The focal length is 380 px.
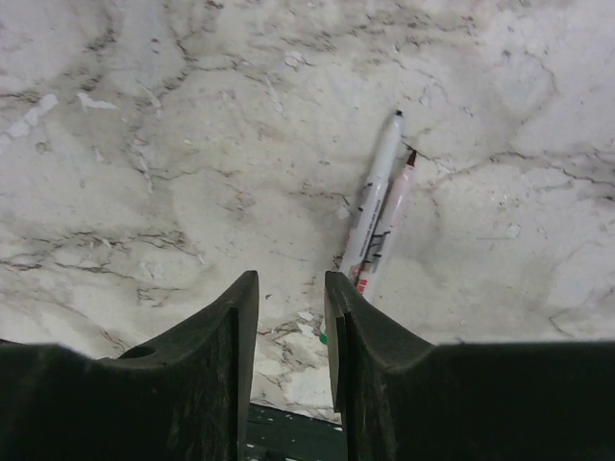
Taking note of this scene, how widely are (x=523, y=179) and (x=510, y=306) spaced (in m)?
0.072

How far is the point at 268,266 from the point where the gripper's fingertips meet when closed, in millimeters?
59

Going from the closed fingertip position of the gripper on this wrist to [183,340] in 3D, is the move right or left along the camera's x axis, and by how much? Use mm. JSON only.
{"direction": "left", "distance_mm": 20}

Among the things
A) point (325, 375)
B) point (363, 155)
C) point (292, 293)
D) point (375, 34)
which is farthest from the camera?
point (325, 375)

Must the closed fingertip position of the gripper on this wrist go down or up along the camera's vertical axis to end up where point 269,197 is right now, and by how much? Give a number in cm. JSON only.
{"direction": "up", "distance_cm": 3.6}

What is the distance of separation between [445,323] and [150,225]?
0.170 meters

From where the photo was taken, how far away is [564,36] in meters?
0.146

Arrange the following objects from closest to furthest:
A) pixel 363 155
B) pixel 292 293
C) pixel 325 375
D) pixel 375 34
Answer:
pixel 375 34, pixel 363 155, pixel 292 293, pixel 325 375

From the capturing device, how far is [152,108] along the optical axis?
0.175m

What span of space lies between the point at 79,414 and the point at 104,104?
17.8 centimetres

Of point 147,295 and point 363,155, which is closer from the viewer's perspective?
point 363,155

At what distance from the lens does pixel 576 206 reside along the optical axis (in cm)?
17.4

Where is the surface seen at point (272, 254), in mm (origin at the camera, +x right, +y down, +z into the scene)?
(-20, 12, 203)

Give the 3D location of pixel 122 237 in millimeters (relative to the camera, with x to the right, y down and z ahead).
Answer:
(-103, 3, 208)

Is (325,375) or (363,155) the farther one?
(325,375)

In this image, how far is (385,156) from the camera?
0.551 ft

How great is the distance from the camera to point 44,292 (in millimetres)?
232

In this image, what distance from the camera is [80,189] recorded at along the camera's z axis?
0.650ft

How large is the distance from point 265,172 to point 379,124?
0.189 feet

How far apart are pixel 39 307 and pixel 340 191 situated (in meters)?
0.206

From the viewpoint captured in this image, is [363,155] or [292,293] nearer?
[363,155]

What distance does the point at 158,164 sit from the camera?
0.187 meters

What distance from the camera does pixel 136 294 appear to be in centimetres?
22.5

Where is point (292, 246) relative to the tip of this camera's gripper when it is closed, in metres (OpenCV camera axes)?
(-0.002, -0.011, 0.050)

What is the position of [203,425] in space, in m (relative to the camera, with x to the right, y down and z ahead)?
(-0.019, 0.034, 0.067)

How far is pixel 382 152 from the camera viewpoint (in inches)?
6.62

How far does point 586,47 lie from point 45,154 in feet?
0.820
